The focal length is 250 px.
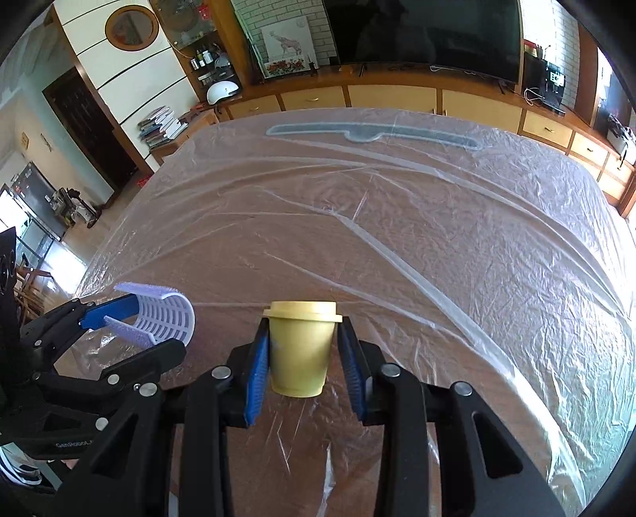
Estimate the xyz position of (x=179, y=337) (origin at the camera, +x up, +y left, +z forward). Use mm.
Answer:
(-47, 87, 147)

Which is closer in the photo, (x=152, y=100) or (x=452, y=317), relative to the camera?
(x=452, y=317)

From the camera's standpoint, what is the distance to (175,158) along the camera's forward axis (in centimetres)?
38.9

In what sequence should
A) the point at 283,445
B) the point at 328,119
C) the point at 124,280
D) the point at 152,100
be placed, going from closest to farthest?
1. the point at 283,445
2. the point at 124,280
3. the point at 328,119
4. the point at 152,100

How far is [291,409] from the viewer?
136 millimetres

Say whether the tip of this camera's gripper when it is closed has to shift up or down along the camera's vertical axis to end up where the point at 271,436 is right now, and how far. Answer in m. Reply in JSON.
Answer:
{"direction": "down", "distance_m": 0.071}

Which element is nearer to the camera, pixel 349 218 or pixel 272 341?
pixel 272 341

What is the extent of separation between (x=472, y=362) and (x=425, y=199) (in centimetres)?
13.9

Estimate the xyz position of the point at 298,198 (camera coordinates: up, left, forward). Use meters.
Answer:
(0.068, 0.008, 0.230)

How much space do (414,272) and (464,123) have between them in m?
0.263

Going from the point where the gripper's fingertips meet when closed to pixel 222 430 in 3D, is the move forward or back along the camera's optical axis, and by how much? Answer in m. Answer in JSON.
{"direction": "back", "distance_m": 0.074}

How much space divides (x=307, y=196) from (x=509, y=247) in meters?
0.190

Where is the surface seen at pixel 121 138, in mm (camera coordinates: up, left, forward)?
(982, 1402, 1257)

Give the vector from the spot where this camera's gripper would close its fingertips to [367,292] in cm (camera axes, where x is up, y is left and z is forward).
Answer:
(2.0, -4.1, 3.5)

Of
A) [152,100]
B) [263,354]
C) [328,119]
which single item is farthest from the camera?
[152,100]

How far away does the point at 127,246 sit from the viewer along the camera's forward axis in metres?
0.280

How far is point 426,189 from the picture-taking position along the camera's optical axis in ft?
0.649

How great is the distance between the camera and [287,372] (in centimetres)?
10.8

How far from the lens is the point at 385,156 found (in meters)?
0.234

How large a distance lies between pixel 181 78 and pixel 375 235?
238.0 cm

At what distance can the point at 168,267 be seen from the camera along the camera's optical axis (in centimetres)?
23.0

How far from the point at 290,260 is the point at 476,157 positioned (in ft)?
0.773

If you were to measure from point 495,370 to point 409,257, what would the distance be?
10.3cm

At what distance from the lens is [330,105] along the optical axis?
135.6cm

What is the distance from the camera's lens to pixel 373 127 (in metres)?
0.272

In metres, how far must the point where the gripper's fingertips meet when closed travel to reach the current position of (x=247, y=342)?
0.060
